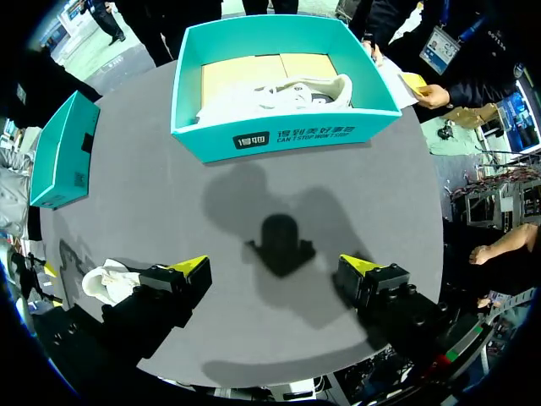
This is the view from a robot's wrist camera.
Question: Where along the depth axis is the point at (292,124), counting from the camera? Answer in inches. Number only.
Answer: 9.5

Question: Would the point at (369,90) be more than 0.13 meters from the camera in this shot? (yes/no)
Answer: yes

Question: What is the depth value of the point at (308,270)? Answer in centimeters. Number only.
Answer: 32.7

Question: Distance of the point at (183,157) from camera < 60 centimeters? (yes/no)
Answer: yes

